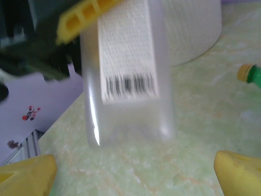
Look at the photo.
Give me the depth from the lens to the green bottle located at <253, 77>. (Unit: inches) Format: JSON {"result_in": 9.8}
